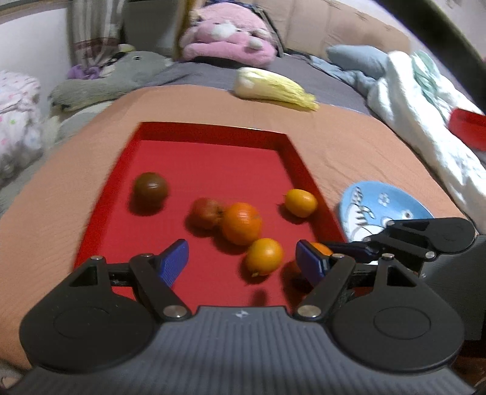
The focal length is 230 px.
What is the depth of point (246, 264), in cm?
19.0
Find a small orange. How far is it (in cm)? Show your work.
Position in the image: (264, 257)
Edges: (246, 268), (280, 245)
Apparent span = √((280 − 246)² + (268 − 245)²) = 41 px
True span ≈ 3.6 cm
Depth = focal length × true span / apparent span = 230 × 3.6 / 41 = 20.2 cm
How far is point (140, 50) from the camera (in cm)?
152.0
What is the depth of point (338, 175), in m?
0.348
